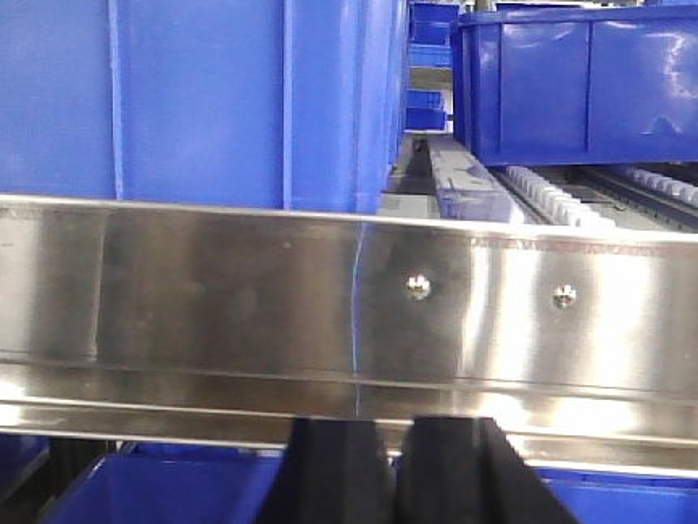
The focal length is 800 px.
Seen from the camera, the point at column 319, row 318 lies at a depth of 316 mm.
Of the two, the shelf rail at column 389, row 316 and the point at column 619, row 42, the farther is the point at column 619, row 42.
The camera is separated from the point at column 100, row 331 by 323 mm.
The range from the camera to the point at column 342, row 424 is 107 mm.
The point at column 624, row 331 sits 309 mm from the camera.
